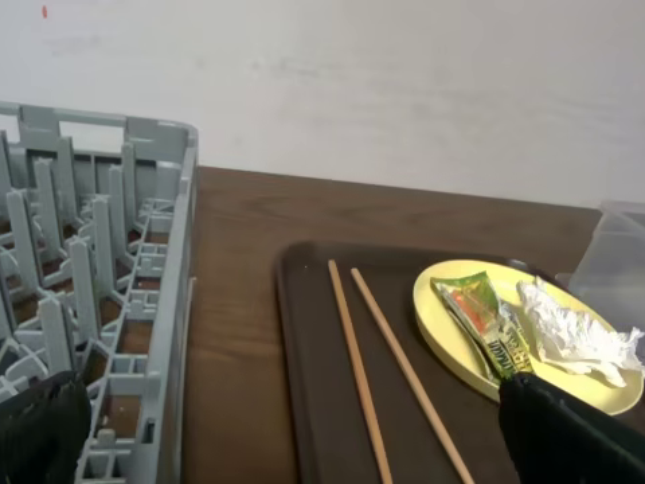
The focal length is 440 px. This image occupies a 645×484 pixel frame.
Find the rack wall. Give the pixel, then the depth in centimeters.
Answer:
(148, 269), 35.7 centimeters

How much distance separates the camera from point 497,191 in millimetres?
685

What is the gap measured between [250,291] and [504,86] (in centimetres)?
45.3

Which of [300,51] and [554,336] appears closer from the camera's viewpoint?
[554,336]

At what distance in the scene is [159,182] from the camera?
440mm

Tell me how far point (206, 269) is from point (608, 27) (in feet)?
1.939

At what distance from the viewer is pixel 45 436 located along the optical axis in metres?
0.074

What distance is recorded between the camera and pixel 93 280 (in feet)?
0.838

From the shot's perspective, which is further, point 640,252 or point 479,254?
point 479,254

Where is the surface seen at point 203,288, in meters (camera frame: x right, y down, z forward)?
(-0.104, 0.040, 0.374)

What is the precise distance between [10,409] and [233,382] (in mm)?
236

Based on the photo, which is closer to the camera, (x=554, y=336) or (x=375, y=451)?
(x=375, y=451)

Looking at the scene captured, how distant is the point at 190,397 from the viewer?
27.6cm

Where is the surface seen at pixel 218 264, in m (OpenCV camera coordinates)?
(-0.099, 0.021, 0.407)

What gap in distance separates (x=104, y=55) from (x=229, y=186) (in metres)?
0.212

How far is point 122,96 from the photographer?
0.526 m

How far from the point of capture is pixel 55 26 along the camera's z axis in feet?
1.561

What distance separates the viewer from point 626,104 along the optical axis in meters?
0.643
